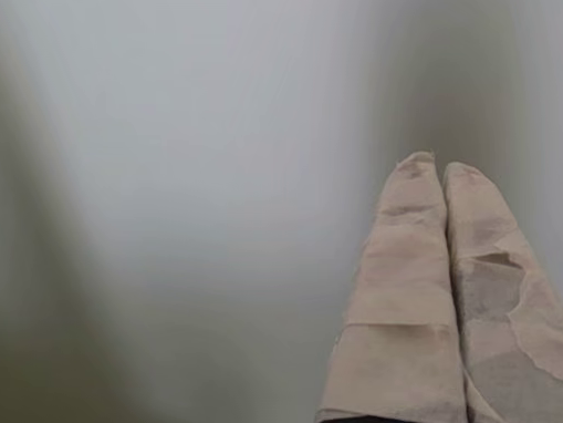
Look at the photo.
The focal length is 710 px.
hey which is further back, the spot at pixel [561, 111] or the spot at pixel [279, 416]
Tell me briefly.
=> That would be the spot at pixel [279, 416].
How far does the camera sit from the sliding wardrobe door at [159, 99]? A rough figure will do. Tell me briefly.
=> Somewhere near 53 cm.
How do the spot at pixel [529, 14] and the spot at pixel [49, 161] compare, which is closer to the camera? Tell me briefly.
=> It looks like the spot at pixel [529, 14] is nearer.
